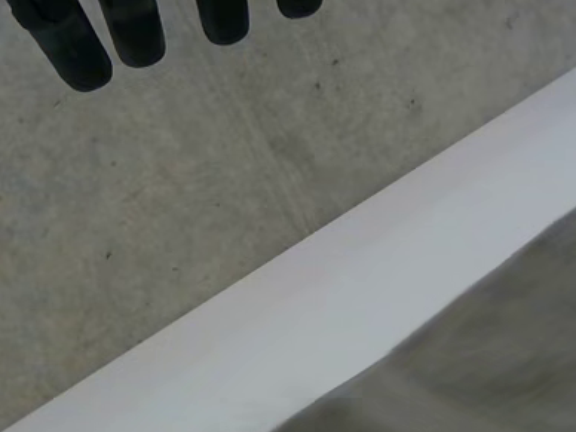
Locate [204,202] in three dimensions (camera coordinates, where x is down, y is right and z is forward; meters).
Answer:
(-0.015, -0.094, 0.667)

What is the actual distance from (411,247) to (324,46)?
12.77 inches

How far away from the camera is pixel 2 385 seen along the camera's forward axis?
1.954 feet

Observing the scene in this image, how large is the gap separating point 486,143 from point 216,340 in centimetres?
41.3

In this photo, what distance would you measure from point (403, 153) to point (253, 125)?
0.21m

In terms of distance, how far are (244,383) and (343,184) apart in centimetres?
36.7

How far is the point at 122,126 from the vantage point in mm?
635

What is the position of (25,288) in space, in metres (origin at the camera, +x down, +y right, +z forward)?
(0.075, -0.266, 0.603)

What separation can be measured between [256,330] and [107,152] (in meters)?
0.27

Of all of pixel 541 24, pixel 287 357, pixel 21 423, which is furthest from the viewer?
pixel 541 24

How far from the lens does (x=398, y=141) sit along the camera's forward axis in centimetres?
75.8

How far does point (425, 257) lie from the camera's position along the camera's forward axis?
466 millimetres

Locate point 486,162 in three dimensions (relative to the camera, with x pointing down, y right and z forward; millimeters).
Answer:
(-59, 218, 634)

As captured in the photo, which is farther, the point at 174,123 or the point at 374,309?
the point at 174,123

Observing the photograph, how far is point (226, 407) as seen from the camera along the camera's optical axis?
394mm

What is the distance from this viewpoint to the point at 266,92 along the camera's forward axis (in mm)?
692

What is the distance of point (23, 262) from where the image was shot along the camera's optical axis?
0.60m

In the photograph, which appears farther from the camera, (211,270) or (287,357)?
(211,270)

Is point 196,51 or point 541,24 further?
point 541,24

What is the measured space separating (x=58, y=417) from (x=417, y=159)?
517 mm

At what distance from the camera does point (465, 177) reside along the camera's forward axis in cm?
61.7

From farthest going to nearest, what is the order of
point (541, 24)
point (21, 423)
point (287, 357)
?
1. point (541, 24)
2. point (21, 423)
3. point (287, 357)

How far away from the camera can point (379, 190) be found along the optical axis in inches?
29.47
